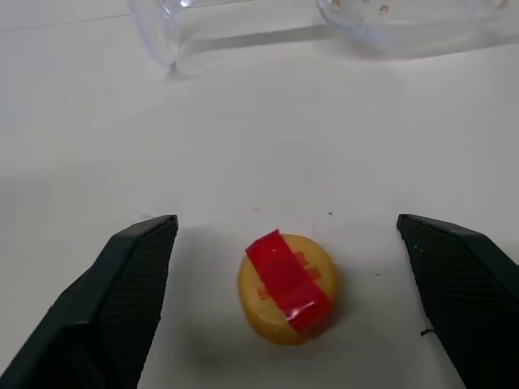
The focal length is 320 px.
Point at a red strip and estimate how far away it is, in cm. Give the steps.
Pixel: (305, 305)
Endpoints: (271, 296), (306, 272)
Size in pixels = sqrt((306 - 271)^2 + (296 - 272)^2) = 42 px
Actual size: about 1.1 cm
Distance = focal length * actual size / size in pixels = 320 * 1.1 / 42 = 8.4 cm
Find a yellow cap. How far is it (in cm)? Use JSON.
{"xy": [268, 319], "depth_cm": 8.1}
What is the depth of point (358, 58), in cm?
16.1
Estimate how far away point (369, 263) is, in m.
0.10
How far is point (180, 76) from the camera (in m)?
0.17
